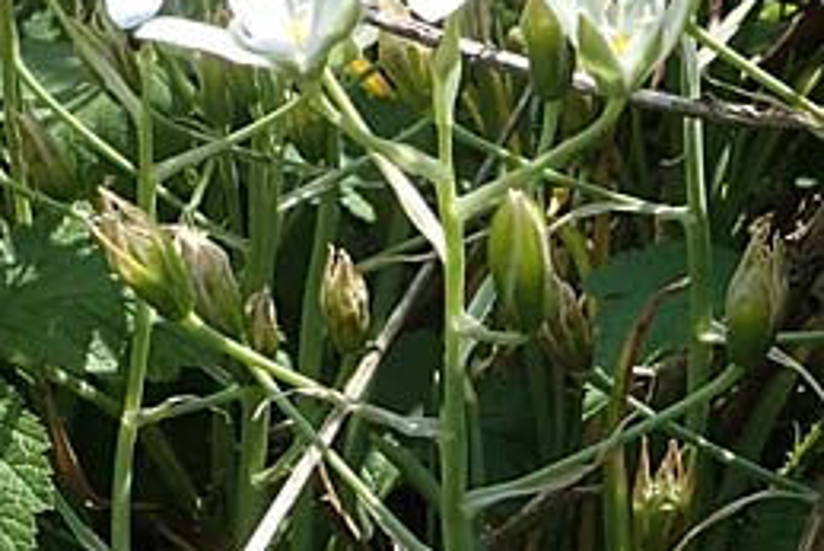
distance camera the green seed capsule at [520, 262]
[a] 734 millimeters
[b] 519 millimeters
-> b
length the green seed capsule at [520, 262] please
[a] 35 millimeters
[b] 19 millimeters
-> b
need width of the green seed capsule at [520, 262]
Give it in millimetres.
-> 8 millimeters
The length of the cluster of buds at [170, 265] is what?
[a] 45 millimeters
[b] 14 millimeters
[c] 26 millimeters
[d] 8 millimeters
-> c
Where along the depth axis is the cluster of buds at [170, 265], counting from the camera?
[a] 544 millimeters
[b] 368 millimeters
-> a
